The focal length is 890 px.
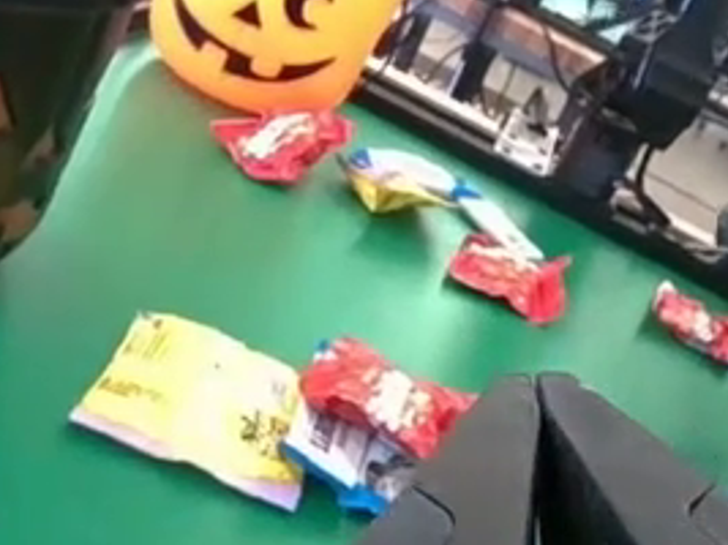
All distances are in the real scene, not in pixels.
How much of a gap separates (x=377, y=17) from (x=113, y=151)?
0.706 feet

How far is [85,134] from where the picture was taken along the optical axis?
503 millimetres

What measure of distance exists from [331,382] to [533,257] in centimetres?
28.5

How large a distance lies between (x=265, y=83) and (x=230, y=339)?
0.887 ft

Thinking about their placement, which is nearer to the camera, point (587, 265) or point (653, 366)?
point (653, 366)

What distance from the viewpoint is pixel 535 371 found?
1.570 feet

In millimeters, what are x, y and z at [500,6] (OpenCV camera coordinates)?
(274, -531, 1739)

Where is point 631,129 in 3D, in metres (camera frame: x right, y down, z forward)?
(0.223, -0.119, 0.716)

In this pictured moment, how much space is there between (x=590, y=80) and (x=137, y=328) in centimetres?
51.3

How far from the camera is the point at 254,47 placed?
0.587 meters

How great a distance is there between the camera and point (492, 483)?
2.91 inches

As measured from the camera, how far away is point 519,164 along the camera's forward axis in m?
0.745

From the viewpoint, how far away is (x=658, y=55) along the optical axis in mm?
678

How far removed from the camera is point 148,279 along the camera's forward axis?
1.330ft

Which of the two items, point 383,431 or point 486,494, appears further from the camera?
point 383,431

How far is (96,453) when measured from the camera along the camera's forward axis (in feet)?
0.999

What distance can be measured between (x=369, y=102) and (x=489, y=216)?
0.601 ft

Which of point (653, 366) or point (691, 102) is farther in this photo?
point (691, 102)

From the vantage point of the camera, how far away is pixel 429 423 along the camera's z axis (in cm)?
35.0

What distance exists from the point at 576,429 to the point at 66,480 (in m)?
0.238

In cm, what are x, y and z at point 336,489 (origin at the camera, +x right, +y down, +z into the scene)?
(-0.9, 7.9, 32.5)

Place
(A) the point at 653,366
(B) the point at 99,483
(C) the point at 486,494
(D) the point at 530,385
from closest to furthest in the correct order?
(C) the point at 486,494, (D) the point at 530,385, (B) the point at 99,483, (A) the point at 653,366

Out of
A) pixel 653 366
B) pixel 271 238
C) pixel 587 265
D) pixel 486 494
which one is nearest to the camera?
pixel 486 494
